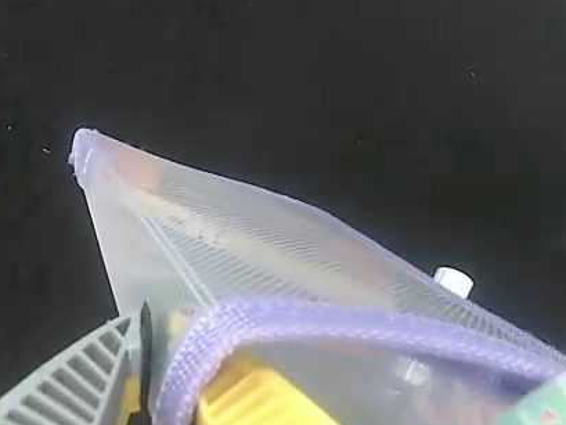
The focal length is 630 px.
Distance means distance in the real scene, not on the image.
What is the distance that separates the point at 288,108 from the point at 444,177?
102mm

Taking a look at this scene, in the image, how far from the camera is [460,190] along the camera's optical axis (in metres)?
0.380

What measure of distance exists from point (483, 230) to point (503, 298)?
40mm

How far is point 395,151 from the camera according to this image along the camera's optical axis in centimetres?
36.8

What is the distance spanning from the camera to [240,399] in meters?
0.107

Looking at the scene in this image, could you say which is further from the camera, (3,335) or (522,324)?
(522,324)

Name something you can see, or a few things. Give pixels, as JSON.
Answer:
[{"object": "mesh pouch", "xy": [271, 255]}]

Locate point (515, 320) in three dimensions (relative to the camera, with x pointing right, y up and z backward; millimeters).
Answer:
(133, -62, -378)

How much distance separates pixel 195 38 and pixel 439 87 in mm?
149

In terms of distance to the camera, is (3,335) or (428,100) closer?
(3,335)

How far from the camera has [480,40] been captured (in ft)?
1.330

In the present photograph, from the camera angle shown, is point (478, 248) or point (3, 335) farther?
point (478, 248)

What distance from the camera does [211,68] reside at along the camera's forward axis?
335 millimetres

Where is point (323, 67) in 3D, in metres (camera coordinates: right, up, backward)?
(0.022, 0.081, -0.361)

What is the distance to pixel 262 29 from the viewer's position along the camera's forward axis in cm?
35.0

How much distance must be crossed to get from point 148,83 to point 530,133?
0.237m

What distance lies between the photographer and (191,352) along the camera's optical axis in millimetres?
111

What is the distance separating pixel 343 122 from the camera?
35.9 cm
